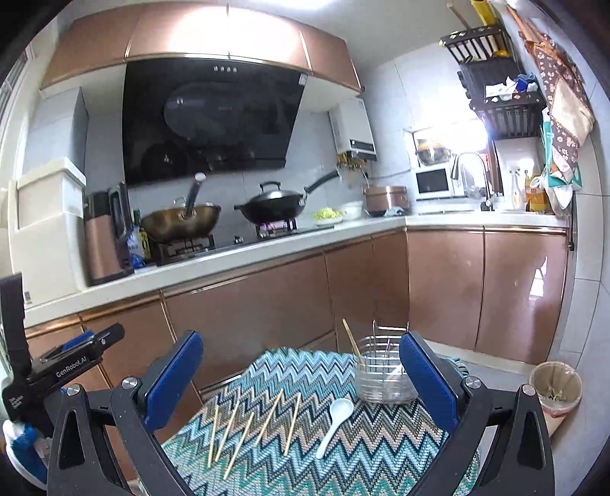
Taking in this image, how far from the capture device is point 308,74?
3.049ft

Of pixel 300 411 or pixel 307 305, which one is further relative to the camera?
pixel 307 305

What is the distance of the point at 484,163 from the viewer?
107.6 centimetres

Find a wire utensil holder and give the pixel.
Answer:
[384,374]

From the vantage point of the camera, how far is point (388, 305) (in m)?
1.132

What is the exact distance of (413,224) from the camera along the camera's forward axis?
1130 mm

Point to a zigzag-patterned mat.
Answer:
[381,450]

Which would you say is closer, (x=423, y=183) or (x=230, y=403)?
(x=230, y=403)

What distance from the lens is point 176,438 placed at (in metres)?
0.351

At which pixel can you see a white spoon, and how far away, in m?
[335, 427], 0.377 m

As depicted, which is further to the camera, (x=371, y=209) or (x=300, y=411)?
(x=371, y=209)

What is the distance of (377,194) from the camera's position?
1.557m

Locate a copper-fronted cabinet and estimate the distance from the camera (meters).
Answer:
(248, 305), 0.682 meters

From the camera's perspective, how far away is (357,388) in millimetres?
455

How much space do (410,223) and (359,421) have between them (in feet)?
3.396

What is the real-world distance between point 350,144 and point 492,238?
3.732 feet

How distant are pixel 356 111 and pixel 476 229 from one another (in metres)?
1.276

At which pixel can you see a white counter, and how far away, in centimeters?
(228, 263), 63.2 centimeters

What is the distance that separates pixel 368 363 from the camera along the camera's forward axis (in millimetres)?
436

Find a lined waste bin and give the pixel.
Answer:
(554, 389)

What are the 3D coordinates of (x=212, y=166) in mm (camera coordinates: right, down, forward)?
(-454, -503, 1066)

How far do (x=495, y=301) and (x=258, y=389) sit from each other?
3.558 ft

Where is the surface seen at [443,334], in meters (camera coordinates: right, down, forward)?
(0.798, 0.391, 1.105)
